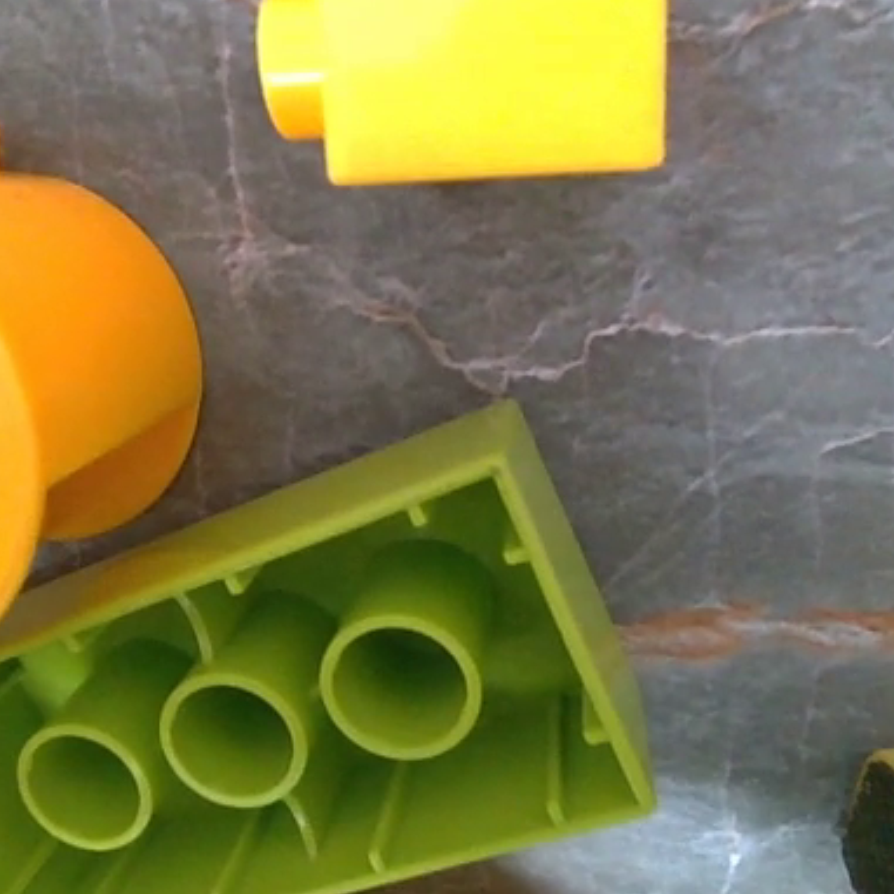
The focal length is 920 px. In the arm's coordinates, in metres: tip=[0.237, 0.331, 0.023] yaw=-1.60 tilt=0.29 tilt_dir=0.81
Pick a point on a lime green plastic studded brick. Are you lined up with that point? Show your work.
Lime green plastic studded brick: at (350, 683)
Where the gripper would land: (398, 785)
Error right in the picture: about -0.002 m
Error up in the picture: about 0.018 m
Picture right, in the arm's axes = (cos(yaw), sin(yaw)) = (cos(-1.60), sin(-1.60)) = (-0.029, -1.000)
Picture up, in the arm's axes = (-sin(yaw), cos(yaw)) = (1.000, -0.029)
Move = error right * picture right + error up * picture up = -0.002 * (-0.029, -1.000) + 0.018 * (1.000, -0.029) = (0.018, 0.001) m
Goal = tip + move = (0.237, 0.331) + (0.018, 0.001) = (0.255, 0.332) m
Distance to move = sqrt(0.018^2 + 0.001^2) = 0.018 m
Lined up (within 0.02 m)? 0.018 < 0.02, so yes
